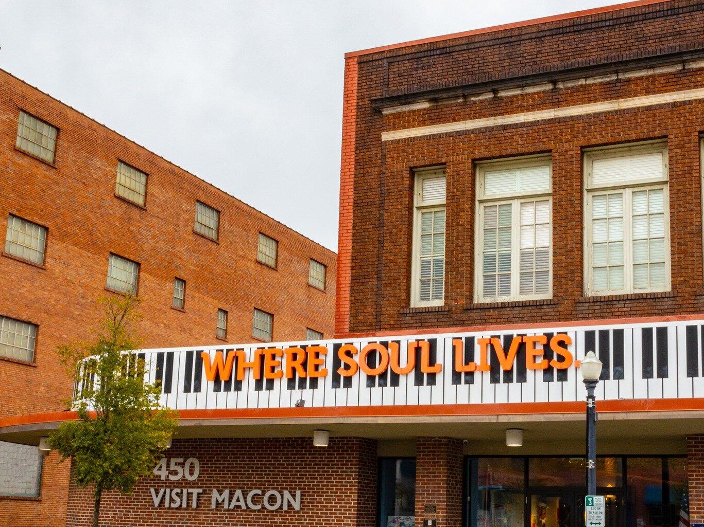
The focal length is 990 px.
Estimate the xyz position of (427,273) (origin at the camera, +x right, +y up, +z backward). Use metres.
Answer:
(1.45, -0.19, -19.01)

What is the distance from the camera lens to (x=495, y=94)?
18.8 meters

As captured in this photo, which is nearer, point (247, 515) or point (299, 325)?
point (247, 515)

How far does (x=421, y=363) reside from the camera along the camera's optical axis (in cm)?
1644

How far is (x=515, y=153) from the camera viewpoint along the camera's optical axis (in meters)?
18.5

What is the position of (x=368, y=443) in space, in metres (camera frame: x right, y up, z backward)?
(0.31, -3.35, -18.39)

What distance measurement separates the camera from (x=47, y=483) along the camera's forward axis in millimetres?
31844

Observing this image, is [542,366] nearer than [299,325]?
Yes

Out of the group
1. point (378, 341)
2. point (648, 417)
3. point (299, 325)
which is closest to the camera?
point (648, 417)

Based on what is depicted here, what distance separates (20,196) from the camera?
3247cm

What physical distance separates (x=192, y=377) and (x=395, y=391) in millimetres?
4167

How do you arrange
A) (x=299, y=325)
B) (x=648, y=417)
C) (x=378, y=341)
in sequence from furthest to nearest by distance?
(x=299, y=325) → (x=378, y=341) → (x=648, y=417)

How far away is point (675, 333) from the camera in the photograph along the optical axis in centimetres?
1481

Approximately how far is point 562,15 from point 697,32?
246cm

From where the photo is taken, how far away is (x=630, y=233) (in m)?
17.5

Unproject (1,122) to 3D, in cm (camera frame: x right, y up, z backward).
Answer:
(-1111, 447, -3206)

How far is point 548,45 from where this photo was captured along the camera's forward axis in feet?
60.8

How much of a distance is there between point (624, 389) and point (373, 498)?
18.2 ft

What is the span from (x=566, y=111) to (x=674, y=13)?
2492 mm

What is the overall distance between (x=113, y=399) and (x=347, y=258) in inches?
210

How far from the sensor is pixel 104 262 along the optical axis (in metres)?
35.4

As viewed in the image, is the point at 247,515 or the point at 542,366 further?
the point at 247,515

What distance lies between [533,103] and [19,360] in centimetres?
1987
